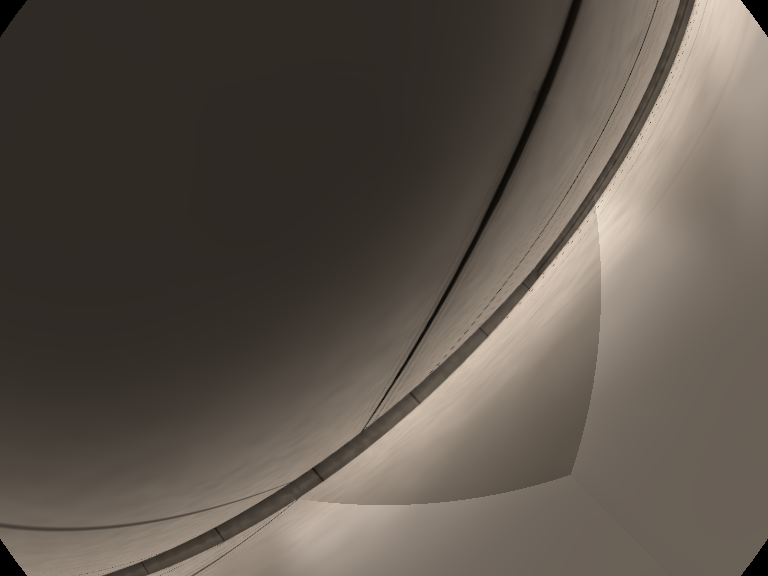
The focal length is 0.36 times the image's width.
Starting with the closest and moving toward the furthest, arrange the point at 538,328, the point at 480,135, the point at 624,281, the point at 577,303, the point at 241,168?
the point at 241,168
the point at 624,281
the point at 480,135
the point at 577,303
the point at 538,328

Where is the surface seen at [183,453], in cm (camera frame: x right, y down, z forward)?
(-11.4, 9.4, 10.8)

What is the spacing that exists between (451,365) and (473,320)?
72.8 cm

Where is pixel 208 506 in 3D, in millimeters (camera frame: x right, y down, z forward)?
(-272, 339, 271)

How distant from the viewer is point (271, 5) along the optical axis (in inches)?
0.98

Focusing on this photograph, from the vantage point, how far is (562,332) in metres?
0.112

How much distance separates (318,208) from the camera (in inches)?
2.77

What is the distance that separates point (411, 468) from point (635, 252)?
15.4cm

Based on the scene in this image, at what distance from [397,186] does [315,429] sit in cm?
32.0

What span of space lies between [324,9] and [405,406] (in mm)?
1390

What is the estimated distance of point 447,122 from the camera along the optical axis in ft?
0.257

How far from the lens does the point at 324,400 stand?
227mm

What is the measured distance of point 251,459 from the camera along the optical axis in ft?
0.703

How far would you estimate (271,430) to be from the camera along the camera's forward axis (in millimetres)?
186

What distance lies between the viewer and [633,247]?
8.7 centimetres

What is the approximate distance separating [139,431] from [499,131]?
20.2cm

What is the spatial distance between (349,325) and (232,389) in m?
0.068

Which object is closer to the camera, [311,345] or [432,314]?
[311,345]

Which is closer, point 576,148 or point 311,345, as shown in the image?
point 311,345

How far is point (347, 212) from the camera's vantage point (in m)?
0.080

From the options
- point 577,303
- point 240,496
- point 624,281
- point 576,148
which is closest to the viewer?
point 624,281

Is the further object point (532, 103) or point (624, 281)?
point (532, 103)

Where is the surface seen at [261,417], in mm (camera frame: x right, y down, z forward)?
(-78, 82, 151)
